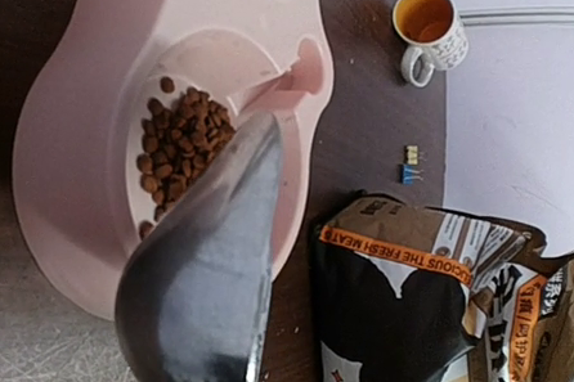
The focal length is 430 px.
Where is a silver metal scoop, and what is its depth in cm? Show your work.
Position in the image: (196, 284)
Endpoints: (116, 303), (266, 312)
Apparent size = √((266 - 116)² + (312 - 303)²) = 150 px
Real size ≈ 3.0 cm
Distance = focal length × real size / apparent size = 430 × 3.0 / 150 = 8.6 cm
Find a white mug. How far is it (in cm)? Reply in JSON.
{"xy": [427, 22], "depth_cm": 53.0}
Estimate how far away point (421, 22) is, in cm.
53.2
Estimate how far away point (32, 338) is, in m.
0.169
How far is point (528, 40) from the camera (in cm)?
75.9
